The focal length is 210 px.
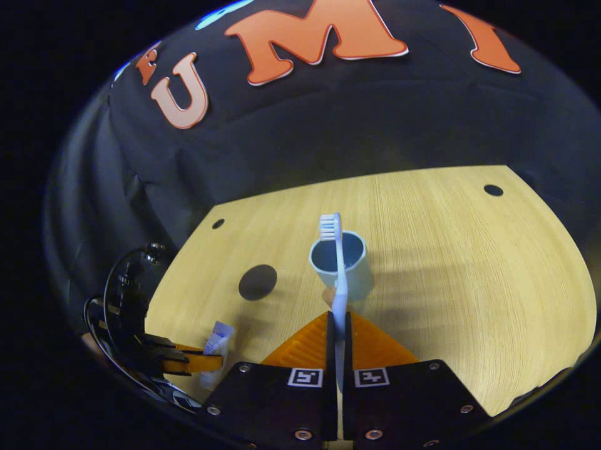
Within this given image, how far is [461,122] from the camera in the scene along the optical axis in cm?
33.5

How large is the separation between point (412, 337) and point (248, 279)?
357 millimetres

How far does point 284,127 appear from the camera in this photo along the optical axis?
1.623ft

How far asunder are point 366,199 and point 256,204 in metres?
0.37

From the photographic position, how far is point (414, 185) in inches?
18.17

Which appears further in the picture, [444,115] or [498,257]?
[444,115]

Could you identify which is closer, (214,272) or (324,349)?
(324,349)

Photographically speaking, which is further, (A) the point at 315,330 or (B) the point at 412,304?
(B) the point at 412,304

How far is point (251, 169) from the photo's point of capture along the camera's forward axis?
0.63 metres

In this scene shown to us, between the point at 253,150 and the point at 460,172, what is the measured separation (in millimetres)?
627

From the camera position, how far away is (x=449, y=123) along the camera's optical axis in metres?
0.35

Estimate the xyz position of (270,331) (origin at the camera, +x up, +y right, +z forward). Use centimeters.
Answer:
(-21.1, -6.2, 30.6)

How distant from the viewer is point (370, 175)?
22.13 inches

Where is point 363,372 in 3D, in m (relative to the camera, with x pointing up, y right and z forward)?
(-0.070, 0.022, 0.059)

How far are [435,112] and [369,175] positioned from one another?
29.7 centimetres

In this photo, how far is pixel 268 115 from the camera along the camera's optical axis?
47.4 centimetres

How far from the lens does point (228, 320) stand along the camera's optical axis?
1.176 ft

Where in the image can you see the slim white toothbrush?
(338, 275)
